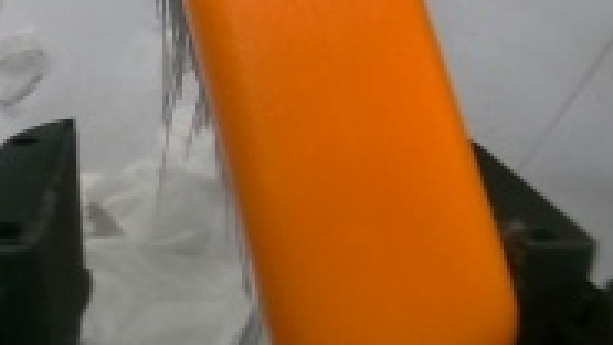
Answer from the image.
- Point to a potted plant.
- not found
